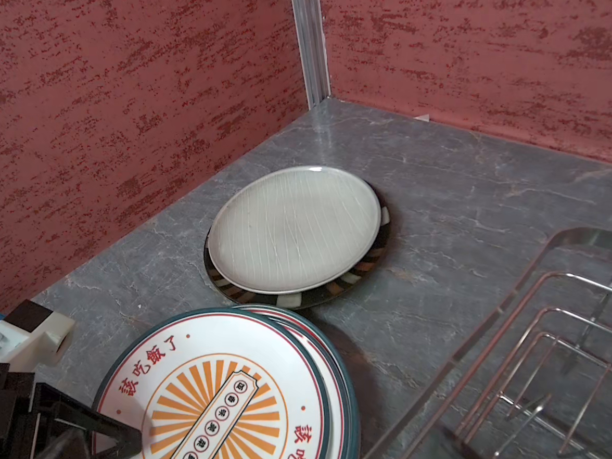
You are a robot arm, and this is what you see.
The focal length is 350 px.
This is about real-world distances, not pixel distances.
measured distance point (366,121) to point (327,379) - 0.449m
distance to point (149,14) minus distance to point (246,269) - 0.093m
point (366,121) distance to camera - 0.623m
deeper object, point (540,441) vs point (18,99) - point (18,99)
greater camera distance (point (365,158), point (327,379)) - point (365,158)
straight-line distance point (149,14) to point (365,158) - 0.369m
real distance point (18,99) to point (246,269) - 0.367m
